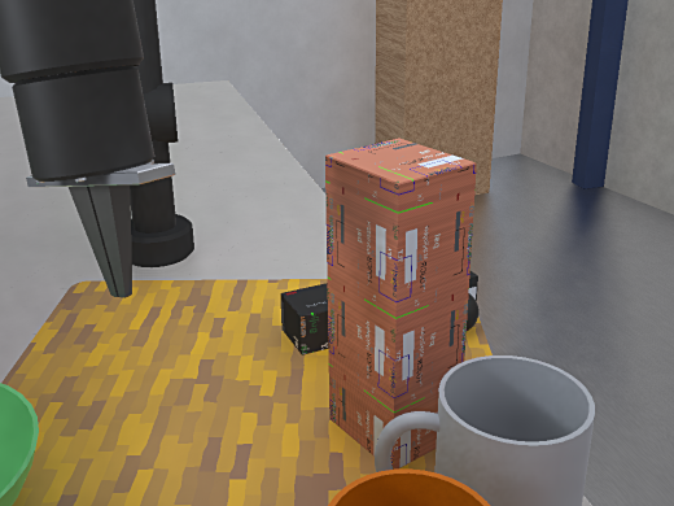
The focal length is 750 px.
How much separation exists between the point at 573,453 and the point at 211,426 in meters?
0.270

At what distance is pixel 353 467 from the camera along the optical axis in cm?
52.0

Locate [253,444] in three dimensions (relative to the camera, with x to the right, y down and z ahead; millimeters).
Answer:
(-60, 137, 543)

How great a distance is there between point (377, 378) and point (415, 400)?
30 millimetres

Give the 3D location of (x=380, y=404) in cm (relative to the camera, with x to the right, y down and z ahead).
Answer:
(2.9, 10.1, 50.5)

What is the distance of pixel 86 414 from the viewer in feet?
1.887

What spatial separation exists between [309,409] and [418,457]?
0.316ft

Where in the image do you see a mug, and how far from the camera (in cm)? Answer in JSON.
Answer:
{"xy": [511, 469], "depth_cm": 40.1}

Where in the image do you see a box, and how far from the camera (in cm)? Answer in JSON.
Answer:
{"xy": [395, 286], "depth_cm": 45.7}

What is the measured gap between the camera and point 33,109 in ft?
1.123

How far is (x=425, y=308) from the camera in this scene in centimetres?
47.9

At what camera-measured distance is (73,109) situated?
1.114ft

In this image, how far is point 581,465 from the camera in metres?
0.415

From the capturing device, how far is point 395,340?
1.550 ft

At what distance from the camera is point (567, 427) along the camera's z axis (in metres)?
0.459
